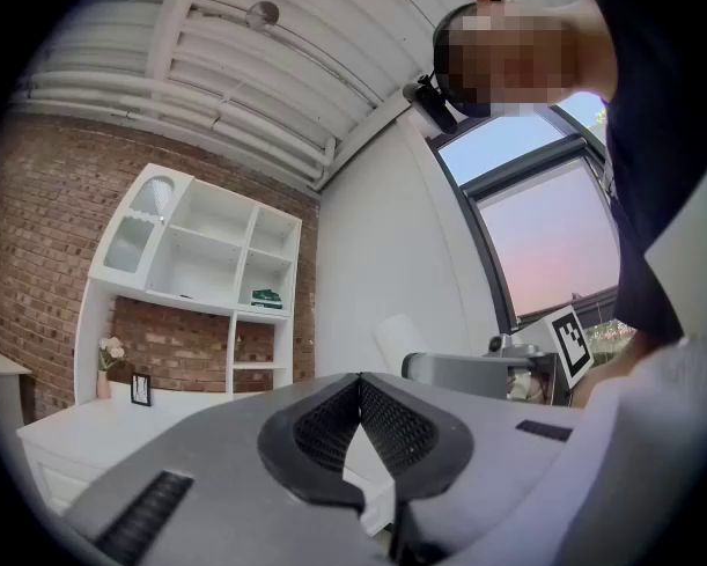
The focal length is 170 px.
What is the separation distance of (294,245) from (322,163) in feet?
2.771

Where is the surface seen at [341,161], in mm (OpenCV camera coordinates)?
(-119, -1182, 1497)

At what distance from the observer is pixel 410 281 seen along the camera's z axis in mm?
799

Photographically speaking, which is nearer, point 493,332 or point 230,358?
point 493,332

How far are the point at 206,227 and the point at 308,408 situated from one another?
1.338 metres

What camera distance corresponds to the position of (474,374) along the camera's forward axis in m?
0.093

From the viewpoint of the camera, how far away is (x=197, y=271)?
2.734ft

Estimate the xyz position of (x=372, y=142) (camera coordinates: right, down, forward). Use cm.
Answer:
(15.8, -126.6, 132.2)

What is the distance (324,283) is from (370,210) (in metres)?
0.642

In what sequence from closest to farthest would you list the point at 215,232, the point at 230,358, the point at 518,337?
1. the point at 518,337
2. the point at 230,358
3. the point at 215,232

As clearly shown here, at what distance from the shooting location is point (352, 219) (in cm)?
125.7

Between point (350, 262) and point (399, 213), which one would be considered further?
point (350, 262)

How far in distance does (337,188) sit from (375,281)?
1140mm

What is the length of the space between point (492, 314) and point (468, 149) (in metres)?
1.177

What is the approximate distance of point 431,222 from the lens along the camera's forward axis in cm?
77.3

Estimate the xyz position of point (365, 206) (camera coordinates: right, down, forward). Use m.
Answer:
(0.080, -0.546, 1.183)

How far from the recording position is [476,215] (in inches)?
31.24

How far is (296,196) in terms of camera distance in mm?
1618

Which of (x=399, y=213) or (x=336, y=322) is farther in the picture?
(x=336, y=322)

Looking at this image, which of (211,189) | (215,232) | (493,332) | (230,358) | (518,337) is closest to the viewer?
(518,337)

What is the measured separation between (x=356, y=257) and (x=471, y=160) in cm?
104.0

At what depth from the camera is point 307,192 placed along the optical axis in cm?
171.9

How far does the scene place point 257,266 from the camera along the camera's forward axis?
3.423ft
